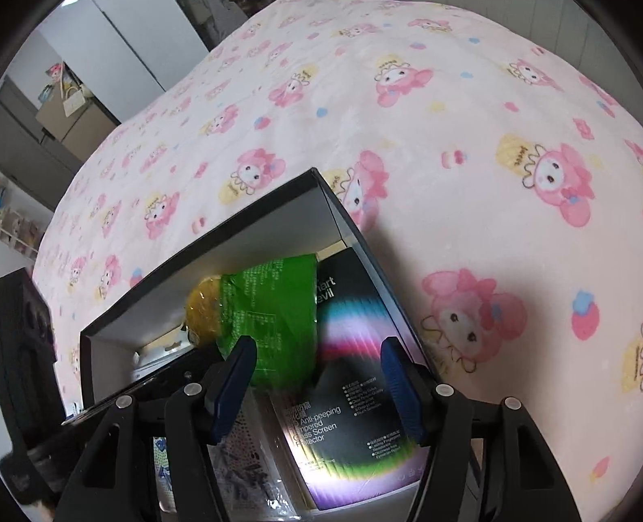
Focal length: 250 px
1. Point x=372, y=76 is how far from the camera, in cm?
I'd estimate 26.0cm.
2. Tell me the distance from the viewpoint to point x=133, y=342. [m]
About 0.209m from the camera.
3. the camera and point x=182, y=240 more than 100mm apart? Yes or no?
Yes.
